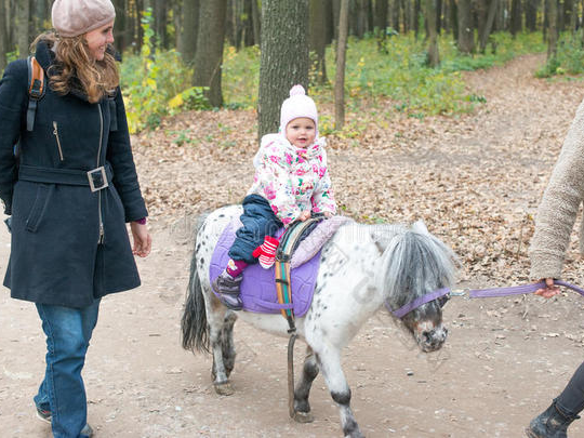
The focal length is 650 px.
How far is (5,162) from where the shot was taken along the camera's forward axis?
3491 millimetres

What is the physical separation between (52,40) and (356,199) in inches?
249

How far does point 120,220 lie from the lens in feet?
12.6

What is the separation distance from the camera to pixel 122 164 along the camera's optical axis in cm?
396

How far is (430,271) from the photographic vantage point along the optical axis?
348cm

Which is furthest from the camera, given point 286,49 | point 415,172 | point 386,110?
point 386,110

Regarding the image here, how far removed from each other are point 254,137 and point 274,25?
4.91m

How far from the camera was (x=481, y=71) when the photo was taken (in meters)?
27.1

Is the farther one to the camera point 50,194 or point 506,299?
point 506,299

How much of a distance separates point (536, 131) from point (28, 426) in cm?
1324

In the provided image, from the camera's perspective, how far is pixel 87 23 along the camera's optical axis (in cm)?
338

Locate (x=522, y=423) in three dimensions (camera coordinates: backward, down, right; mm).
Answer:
(-4311, 1363, 1540)

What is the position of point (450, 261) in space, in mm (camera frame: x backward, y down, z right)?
(-3592, 234, 880)

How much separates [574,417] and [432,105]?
540 inches

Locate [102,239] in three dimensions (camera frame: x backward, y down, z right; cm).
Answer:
(-372, 12, -109)

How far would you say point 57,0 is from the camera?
341cm

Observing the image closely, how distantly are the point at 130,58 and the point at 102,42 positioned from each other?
985 inches

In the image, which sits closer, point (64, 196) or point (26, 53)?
point (64, 196)

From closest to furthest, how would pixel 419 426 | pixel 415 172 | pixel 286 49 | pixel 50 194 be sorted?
pixel 50 194, pixel 419 426, pixel 286 49, pixel 415 172

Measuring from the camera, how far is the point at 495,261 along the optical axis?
23.6ft

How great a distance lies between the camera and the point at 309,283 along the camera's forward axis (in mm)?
3960

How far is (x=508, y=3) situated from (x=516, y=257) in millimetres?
55740

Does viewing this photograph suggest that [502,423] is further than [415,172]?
No
